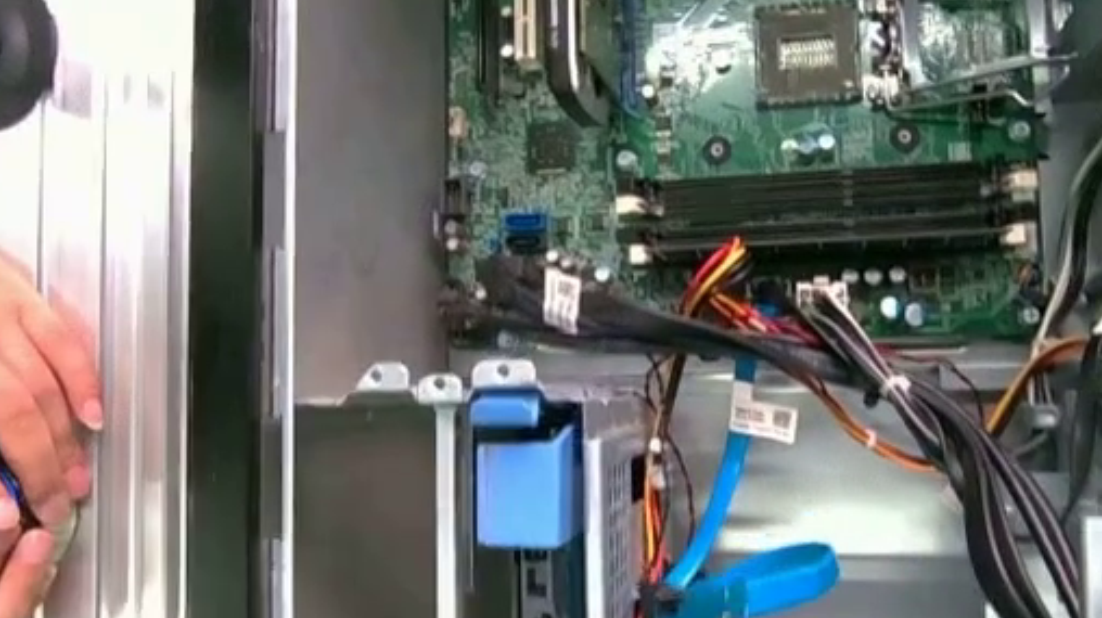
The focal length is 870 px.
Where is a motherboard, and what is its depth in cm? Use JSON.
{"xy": [740, 20], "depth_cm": 35.8}
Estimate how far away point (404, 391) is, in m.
0.228
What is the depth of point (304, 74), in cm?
25.9
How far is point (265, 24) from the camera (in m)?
0.230
